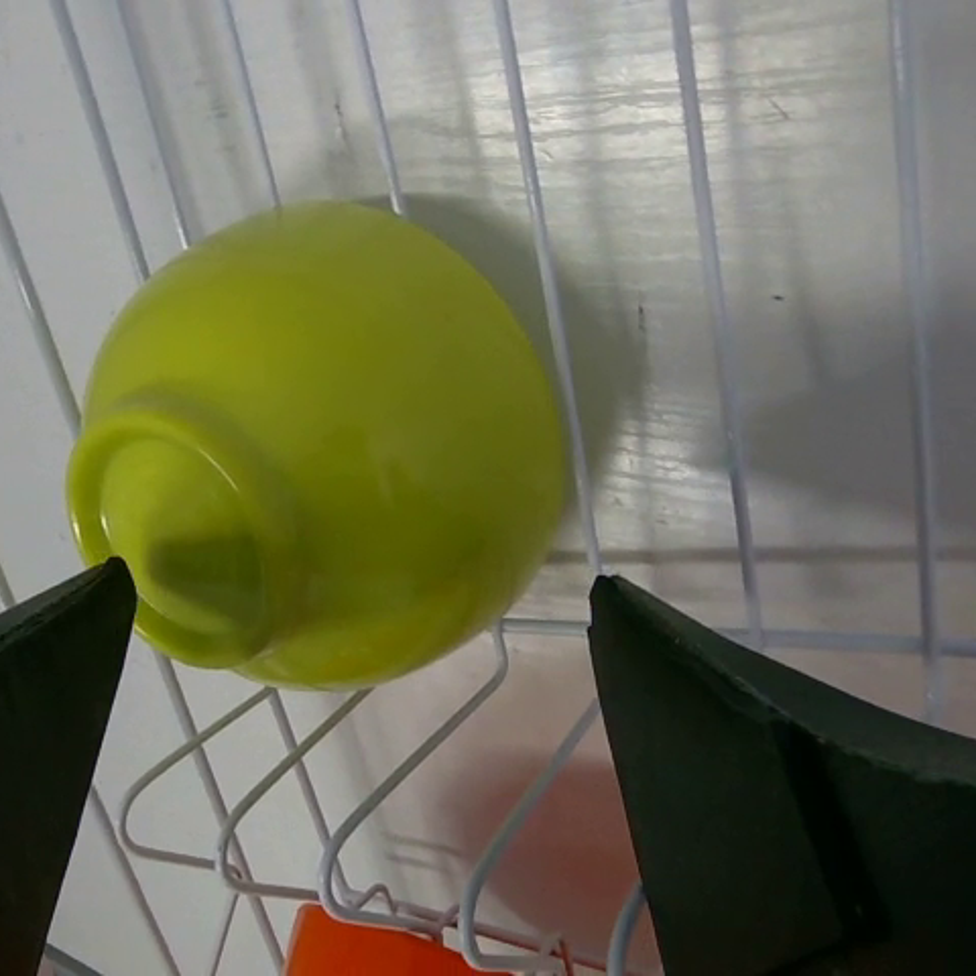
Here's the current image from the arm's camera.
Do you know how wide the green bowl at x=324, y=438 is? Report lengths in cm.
9.2 cm

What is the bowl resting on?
The bowl is resting on a white wire rack.

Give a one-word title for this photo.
Dishware

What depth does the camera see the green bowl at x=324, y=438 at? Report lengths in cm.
13.4 cm

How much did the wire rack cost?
Can't tell from the photo.

